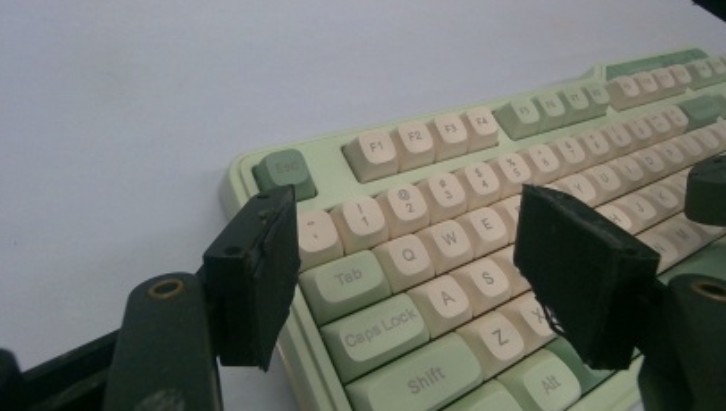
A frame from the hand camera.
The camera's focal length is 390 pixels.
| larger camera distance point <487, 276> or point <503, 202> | point <503, 202> |
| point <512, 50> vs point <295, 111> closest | point <295, 111> |
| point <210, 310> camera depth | 7.0cm |
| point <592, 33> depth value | 34.7cm |
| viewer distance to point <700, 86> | 25.6cm |
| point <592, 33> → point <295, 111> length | 29.8cm |
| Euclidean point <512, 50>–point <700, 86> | 12.5cm |
